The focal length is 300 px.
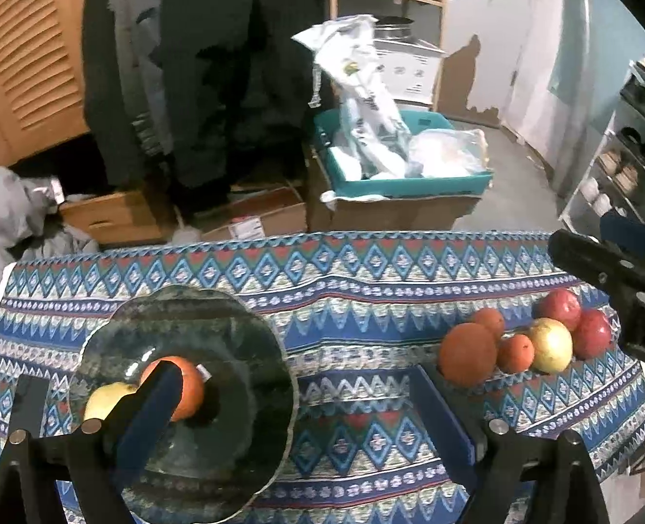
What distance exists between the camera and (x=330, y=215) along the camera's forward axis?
59.0 cm

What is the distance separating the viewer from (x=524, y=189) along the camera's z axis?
1.19m

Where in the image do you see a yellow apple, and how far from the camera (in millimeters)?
(103, 399), 200 millimeters

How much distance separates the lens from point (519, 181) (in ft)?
4.03

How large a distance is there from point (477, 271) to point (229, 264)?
32.8 cm

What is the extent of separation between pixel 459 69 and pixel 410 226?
137.0cm

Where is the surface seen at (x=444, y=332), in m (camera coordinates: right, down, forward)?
(0.145, 0.080, 0.325)

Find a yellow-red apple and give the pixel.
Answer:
(550,345)

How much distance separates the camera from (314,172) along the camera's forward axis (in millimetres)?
637

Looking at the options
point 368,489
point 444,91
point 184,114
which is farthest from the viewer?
point 444,91

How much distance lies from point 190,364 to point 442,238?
1.130 ft

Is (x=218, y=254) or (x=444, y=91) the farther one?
(x=444, y=91)

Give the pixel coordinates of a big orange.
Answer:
[466, 352]

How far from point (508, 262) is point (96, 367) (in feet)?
1.85

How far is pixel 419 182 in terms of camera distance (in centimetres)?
52.2

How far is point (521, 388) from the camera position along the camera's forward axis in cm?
28.6

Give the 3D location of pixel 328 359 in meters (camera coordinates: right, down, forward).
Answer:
(0.007, 0.091, 0.270)

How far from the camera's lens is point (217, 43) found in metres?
0.36

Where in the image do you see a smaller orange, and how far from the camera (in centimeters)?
(489, 319), 29.7 centimeters

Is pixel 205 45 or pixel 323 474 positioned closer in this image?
pixel 323 474

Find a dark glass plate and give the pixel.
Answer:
(247, 341)

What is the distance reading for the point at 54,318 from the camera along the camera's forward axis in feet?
0.96

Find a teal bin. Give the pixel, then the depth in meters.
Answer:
(408, 185), 0.522 meters
